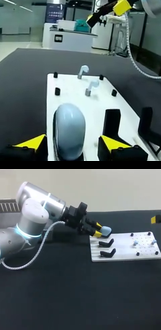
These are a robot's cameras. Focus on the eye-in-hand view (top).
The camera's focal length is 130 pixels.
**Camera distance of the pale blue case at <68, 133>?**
97 millimeters

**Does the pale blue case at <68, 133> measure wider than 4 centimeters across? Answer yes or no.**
no

